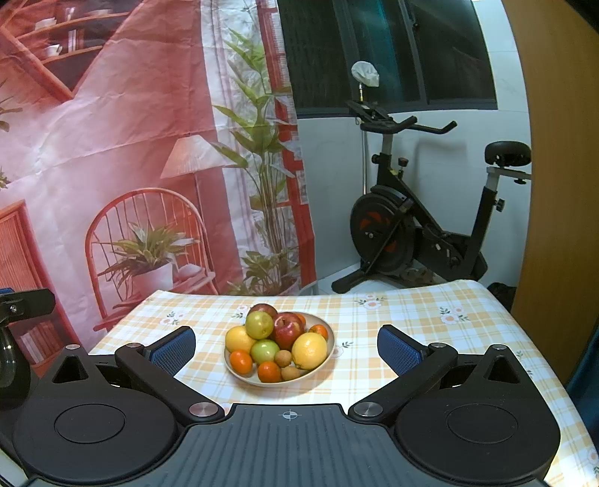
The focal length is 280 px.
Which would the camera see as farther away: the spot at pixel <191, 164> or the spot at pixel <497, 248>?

The spot at pixel <497, 248>.

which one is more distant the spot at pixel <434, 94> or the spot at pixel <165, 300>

The spot at pixel <434, 94>.

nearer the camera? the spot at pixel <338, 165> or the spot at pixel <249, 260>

The spot at pixel <249, 260>.

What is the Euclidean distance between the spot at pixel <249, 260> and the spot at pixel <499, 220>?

1196 millimeters.

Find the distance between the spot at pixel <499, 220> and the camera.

1065 millimeters.

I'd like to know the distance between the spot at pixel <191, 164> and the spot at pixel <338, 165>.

1062 millimeters.

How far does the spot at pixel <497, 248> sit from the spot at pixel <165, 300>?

1466 millimeters.

